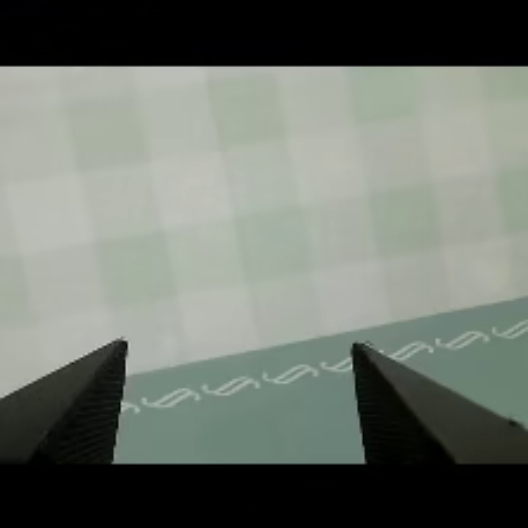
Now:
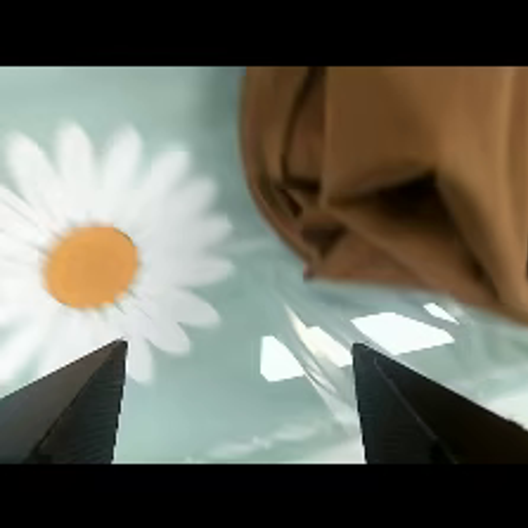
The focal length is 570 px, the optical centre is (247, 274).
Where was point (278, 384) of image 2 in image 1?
out of view
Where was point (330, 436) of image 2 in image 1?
out of view
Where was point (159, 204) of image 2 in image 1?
out of view
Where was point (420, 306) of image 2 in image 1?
out of view
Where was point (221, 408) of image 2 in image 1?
out of view
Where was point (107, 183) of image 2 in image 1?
out of view
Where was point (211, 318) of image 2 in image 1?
out of view
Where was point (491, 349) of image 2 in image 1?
out of view
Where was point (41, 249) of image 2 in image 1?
out of view
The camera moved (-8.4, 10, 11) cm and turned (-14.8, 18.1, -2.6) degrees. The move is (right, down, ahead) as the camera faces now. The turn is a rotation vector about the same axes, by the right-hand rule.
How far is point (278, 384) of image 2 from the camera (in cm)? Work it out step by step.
Same point in image 1: out of view, so can't triangulate
Depth: about 28.5 cm
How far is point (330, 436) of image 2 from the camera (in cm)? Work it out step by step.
Same point in image 1: out of view, so can't triangulate
Depth: about 31.0 cm
